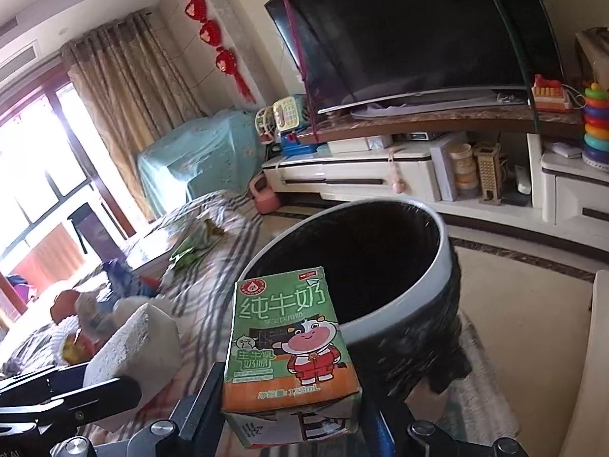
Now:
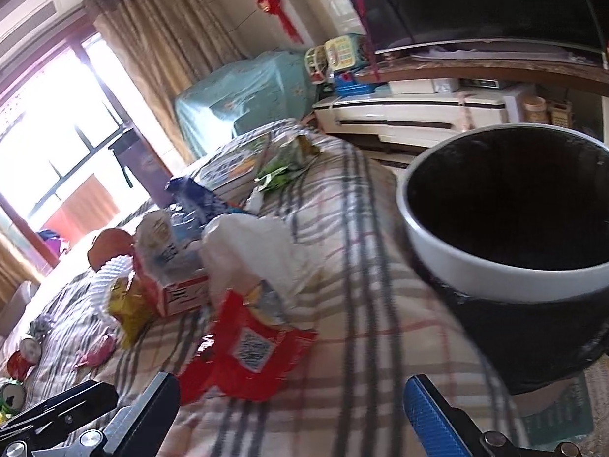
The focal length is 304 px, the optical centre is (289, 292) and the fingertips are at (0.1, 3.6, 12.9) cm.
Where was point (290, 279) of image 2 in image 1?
[168, 340]
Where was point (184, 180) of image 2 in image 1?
[113, 263]
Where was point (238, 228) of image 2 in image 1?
[132, 308]
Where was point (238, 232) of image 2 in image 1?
[132, 311]
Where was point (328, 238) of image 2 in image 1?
[200, 310]
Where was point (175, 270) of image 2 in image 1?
[102, 331]
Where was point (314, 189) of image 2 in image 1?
[206, 268]
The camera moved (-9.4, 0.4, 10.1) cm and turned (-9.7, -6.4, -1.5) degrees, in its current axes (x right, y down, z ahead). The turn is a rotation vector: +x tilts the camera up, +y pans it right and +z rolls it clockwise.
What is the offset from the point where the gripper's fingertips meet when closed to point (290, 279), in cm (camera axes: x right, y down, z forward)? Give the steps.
In image 1: (168, 340)
Lens distortion: too large to triangulate
Depth by eye: about 21.3 cm
Right of the camera = (x - centre x) * depth / focal length = (290 - 289) * 21.3 / 304 = 0.1 cm
Down from the camera = (y - centre y) * depth / focal length = (279 - 292) * 21.3 / 304 = -0.9 cm
Offset = (right, down, depth) - fingertips = (0.1, -0.9, 21.3) - (0.1, 3.6, 12.9) = (0.0, -4.5, 8.4) cm
Is that point where the fingertips would close? no
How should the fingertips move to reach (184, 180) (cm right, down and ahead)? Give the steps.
In image 1: (113, 263)
Lens distortion: too large to triangulate
Depth by eye: about 28.2 cm
Right of the camera: about -10.7 cm
Down from the camera: about -11.4 cm
Offset = (right, down, depth) - fingertips = (-10.7, -11.4, 28.2) - (0.1, 3.6, 12.9) = (-10.8, -15.0, 15.3) cm
Is that point where the fingertips would close? no
